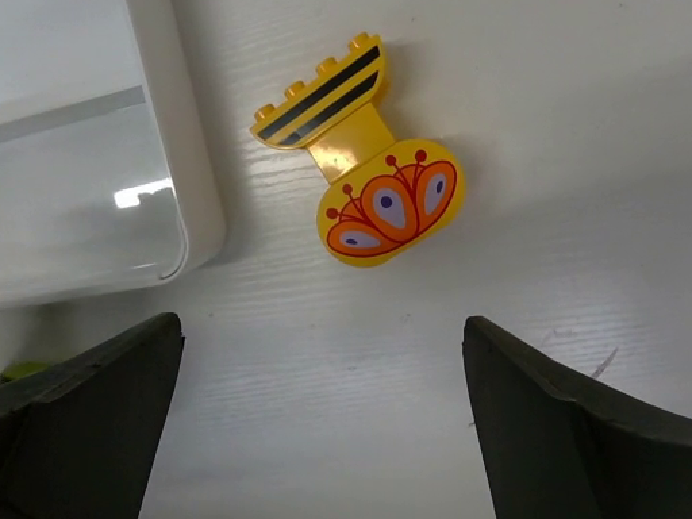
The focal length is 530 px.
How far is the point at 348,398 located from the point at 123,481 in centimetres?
16.6

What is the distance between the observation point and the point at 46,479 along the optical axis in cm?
8.3

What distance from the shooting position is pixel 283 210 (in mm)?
253

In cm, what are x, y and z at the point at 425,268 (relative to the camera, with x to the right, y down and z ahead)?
(3.7, 0.4, 24.7)

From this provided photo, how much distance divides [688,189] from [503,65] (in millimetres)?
93

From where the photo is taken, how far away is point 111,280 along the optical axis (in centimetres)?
27.2

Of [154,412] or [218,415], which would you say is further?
[218,415]

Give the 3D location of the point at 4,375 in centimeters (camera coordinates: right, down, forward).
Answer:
(-19.3, 6.5, 29.4)

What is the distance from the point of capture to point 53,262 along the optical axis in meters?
0.28

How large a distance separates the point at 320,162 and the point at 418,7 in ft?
0.26

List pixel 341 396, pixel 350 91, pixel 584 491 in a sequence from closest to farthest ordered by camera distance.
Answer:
pixel 584 491 → pixel 350 91 → pixel 341 396

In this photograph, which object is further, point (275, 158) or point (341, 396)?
point (341, 396)

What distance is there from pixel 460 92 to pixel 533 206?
0.06 meters

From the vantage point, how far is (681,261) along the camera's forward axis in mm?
228

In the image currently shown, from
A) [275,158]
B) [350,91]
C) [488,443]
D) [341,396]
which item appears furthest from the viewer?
[341,396]

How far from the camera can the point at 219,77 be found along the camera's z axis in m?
0.24

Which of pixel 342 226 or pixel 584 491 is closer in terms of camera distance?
pixel 584 491

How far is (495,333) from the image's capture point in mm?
126

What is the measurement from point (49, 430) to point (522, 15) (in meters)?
0.22

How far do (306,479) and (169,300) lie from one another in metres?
0.12

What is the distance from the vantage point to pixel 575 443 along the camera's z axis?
0.254 feet

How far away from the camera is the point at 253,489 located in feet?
0.95

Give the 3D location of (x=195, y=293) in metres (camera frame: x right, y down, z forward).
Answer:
(-0.077, 0.018, 0.270)
